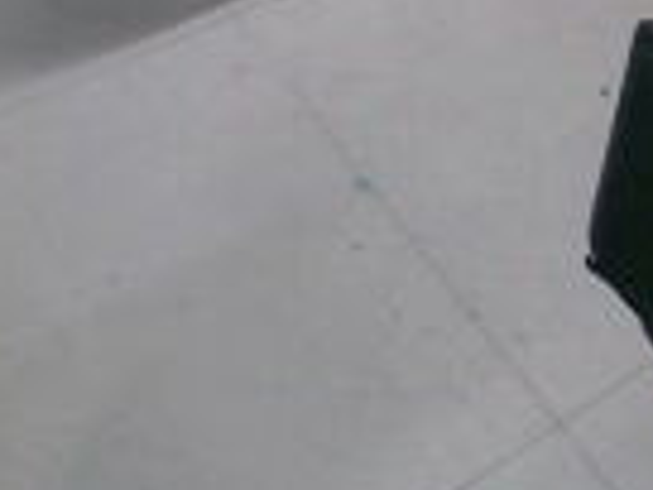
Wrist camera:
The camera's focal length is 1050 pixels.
| the spot at <309, 333> camera distance | 0.171 meters. |
| 3D dist the spot at <204, 223> to the spot at <400, 425> | 0.045 meters. |
| depth of the spot at <400, 425> | 0.168 meters. |
| the spot at <420, 487> camera distance | 0.163 meters. |
| the spot at <136, 132> depth (from camera) | 0.181 meters. |
| nearer item, the spot at <501, 26> vs the spot at <204, 223> | The spot at <204, 223>. |
| the spot at <93, 55> depth value | 0.187 meters. |
| distance from the spot at <309, 333> to the spot at <93, 55> | 0.065 meters. |
